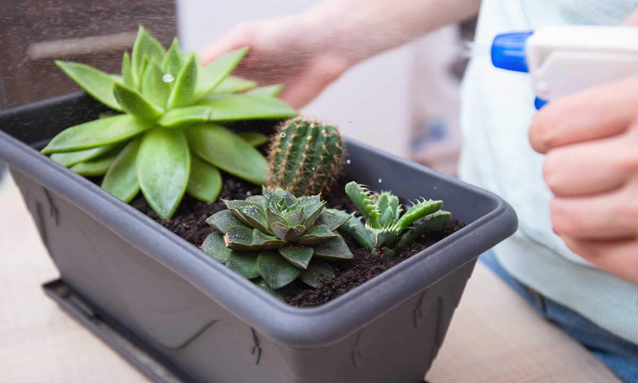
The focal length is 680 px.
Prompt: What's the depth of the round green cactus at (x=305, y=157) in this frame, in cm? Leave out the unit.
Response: 39.1

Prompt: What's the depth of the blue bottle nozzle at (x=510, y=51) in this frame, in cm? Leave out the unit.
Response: 32.7

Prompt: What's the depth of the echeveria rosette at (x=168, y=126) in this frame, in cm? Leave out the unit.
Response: 40.0

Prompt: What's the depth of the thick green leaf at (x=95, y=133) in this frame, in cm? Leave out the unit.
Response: 40.1

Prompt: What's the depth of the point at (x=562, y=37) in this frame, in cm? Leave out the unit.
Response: 29.9

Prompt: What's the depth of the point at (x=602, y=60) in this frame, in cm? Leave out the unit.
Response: 29.3

